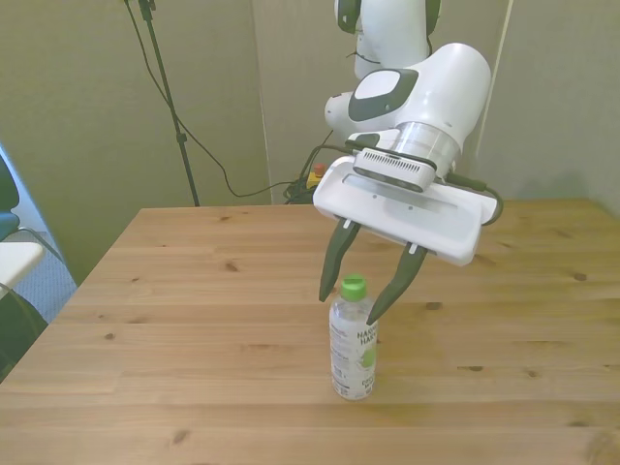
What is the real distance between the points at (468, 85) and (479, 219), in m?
0.16
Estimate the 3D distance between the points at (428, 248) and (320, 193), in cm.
14.6
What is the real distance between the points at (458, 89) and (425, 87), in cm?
3.7
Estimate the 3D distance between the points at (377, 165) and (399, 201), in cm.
5.5
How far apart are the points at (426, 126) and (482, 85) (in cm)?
9.0
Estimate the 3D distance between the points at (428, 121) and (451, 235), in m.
0.13
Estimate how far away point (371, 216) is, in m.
0.44
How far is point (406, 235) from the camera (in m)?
0.41
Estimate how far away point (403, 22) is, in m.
0.60
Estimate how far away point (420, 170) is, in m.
0.43
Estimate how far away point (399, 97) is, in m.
0.46
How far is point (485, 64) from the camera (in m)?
0.45
